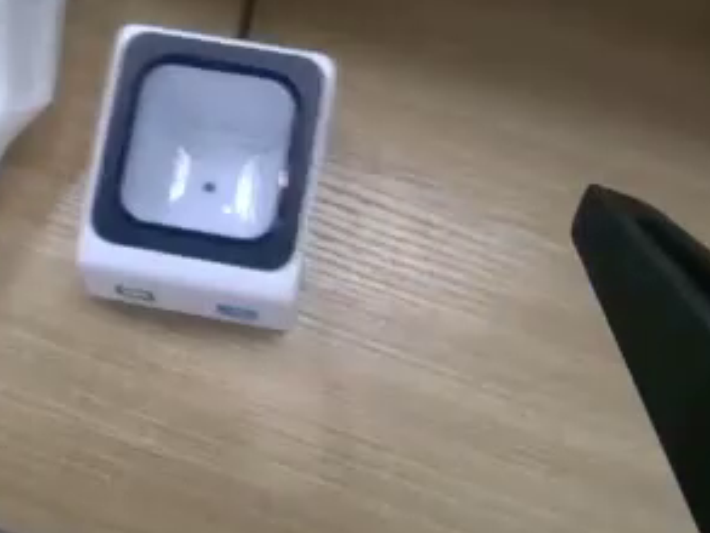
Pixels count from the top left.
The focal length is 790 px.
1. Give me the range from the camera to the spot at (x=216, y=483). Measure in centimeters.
approximately 34.6 centimeters
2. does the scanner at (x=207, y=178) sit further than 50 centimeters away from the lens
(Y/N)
N
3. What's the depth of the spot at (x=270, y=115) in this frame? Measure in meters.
approximately 0.318 meters
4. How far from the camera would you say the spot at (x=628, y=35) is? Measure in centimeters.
approximately 42.7 centimeters
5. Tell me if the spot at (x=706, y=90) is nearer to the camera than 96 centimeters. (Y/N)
Y
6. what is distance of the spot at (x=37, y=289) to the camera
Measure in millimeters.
approximately 349 millimeters
